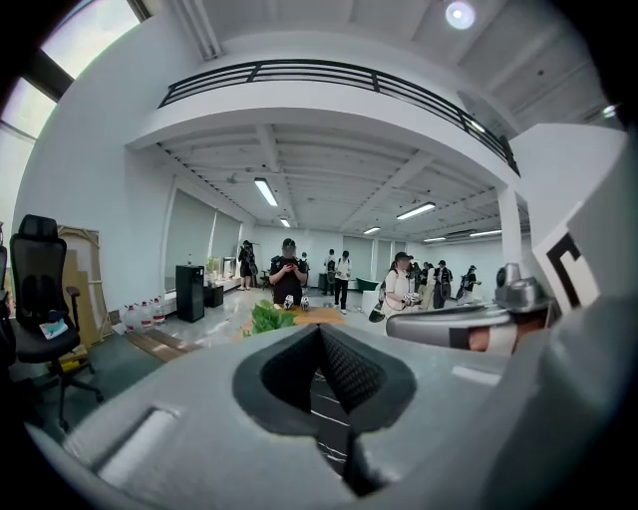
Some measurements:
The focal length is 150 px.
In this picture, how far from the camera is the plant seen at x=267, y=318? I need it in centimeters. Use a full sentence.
From the viewpoint of this photo, the plant seen at x=267, y=318 is 42.9 centimeters away.

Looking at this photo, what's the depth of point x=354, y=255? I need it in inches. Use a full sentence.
The camera sees point x=354, y=255 at a depth of 219.7 inches.

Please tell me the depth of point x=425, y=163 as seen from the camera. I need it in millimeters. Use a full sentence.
Looking through the camera, point x=425, y=163 is about 1497 millimeters away.

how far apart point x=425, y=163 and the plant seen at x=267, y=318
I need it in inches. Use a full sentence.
The real-world distance between point x=425, y=163 and the plant seen at x=267, y=318 is approximately 88.9 inches.

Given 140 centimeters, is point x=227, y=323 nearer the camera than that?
No

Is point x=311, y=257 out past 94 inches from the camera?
Yes

